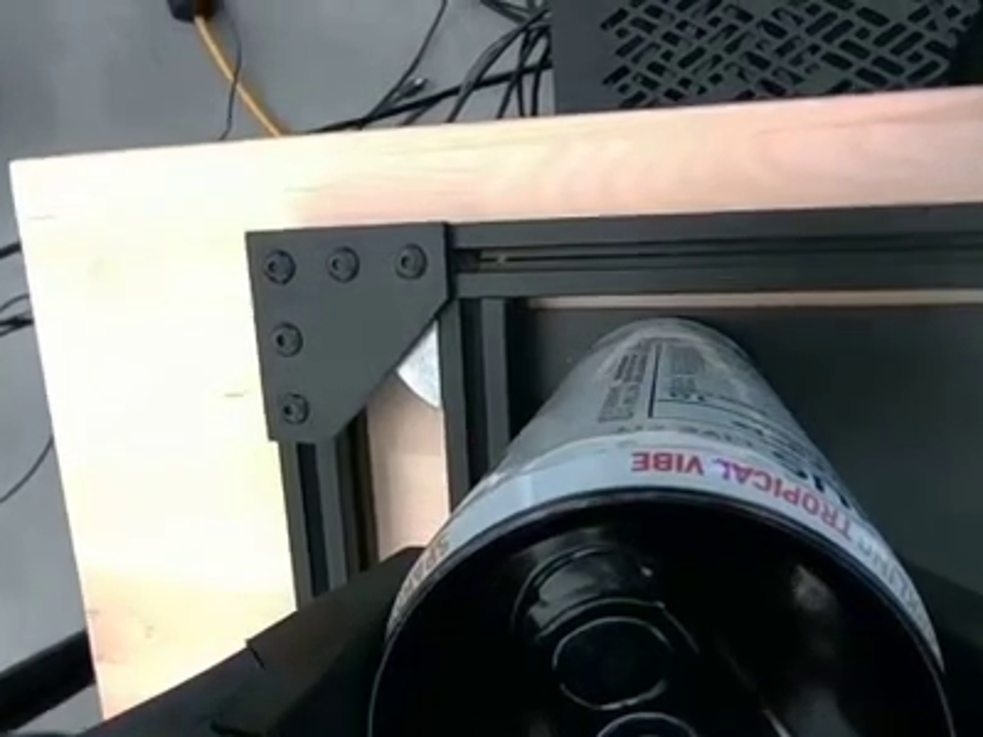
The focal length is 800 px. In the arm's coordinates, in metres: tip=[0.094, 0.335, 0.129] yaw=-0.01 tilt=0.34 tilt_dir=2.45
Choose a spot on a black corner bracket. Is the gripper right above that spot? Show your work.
Black corner bracket: at (348, 282)
Spot straight below the gripper: (639, 589)
Offset right in the image ≈ -0.097 m
Offset up in the image ≈ 0.049 m
Image right, in the arm's axes = (cos(yaw), sin(yaw)) = (cos(-0.01), sin(-0.01)) = (1.000, -0.010)
Image up, in the arm's axes = (-sin(yaw), cos(yaw)) = (0.010, 1.000)
Move = offset right × image right + offset up × image up = -0.097 × (1.000, -0.010) + 0.049 × (0.010, 1.000) = (-0.097, 0.050) m
Target = tip + move = (0.094, 0.335) + (-0.097, 0.050) = (-0.003, 0.385) m
Length of the move = √((-0.097)² + 0.050²) = 0.109 m
Lined up (within 0.02 m)? 0.109 ≥ 0.02, so no
